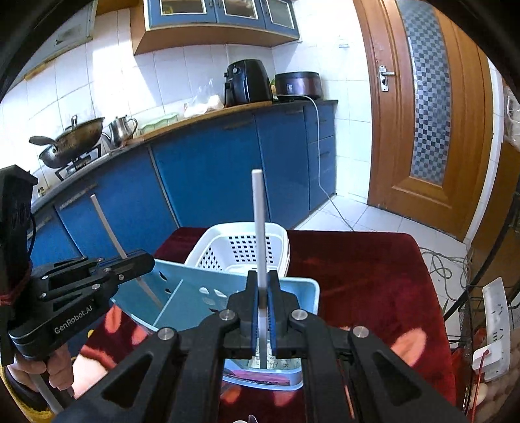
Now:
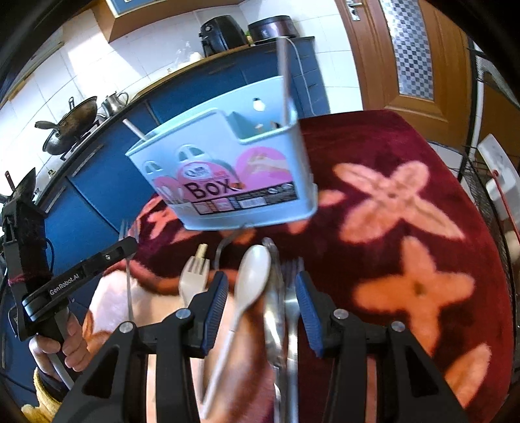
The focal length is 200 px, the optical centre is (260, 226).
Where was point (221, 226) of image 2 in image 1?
hidden
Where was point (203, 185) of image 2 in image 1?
hidden
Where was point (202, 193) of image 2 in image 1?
hidden
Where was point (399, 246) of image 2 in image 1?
out of view
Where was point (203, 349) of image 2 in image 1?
on the gripper
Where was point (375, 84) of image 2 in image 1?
[387, 163]
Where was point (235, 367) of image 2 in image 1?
out of view
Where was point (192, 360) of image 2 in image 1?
out of view
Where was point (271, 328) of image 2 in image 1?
out of view
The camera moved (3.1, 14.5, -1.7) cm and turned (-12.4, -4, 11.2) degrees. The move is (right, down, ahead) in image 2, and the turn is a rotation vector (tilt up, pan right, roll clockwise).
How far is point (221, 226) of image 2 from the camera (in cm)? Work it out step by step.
Match in image 1: hidden, so can't triangulate
Depth by eye ≈ 24.9 cm
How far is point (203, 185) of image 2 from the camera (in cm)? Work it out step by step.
Match in image 1: hidden, so can't triangulate
Depth by eye ≈ 19.4 cm
